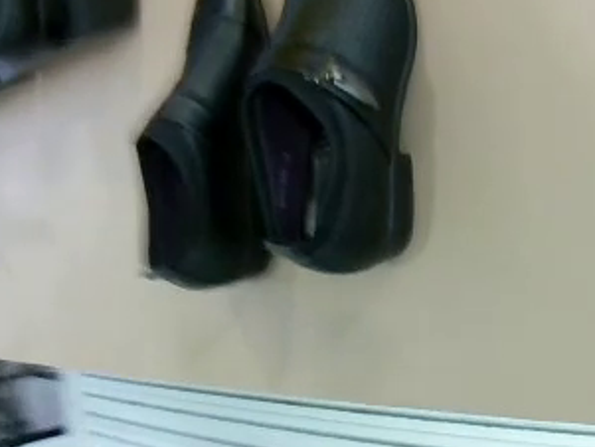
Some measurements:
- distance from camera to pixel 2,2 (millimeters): 610
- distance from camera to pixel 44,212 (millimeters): 832
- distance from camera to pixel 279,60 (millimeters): 438
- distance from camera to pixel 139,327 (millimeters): 703
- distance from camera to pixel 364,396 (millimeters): 515
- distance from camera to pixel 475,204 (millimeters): 447
